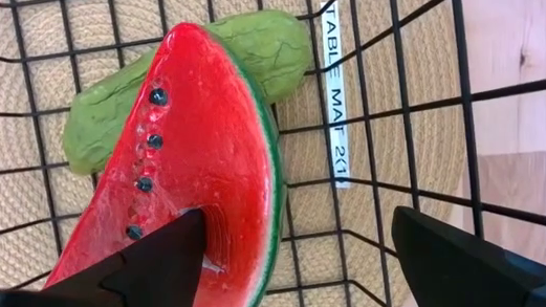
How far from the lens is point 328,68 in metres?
0.17

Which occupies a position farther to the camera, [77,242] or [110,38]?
[110,38]

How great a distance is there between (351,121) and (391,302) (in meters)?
0.10

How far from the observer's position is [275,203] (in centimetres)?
10.2

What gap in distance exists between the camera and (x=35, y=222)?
180 millimetres

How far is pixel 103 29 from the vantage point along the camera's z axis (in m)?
0.18

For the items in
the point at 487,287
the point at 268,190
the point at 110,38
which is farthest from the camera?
the point at 110,38

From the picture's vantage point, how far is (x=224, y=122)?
0.336 feet

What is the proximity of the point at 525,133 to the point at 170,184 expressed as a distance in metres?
0.19

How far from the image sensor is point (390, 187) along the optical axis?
15.0 centimetres

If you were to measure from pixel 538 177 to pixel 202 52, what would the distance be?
0.19 meters

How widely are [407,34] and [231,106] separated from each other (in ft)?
0.41

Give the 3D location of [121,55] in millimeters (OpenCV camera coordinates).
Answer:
(-80, -52, 178)

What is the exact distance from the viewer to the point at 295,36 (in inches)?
5.59

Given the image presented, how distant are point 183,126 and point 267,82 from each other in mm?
47

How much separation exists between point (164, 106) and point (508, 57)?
17.9 centimetres

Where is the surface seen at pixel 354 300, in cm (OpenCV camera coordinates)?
(4.5, 8.1, 18.6)

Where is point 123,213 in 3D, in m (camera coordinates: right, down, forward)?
(-0.050, 0.020, 0.110)

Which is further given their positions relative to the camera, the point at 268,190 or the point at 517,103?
the point at 517,103

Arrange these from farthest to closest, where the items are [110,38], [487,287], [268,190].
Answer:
[110,38], [268,190], [487,287]

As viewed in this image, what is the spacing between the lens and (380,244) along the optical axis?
5.81 inches

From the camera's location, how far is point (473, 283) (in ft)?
0.23
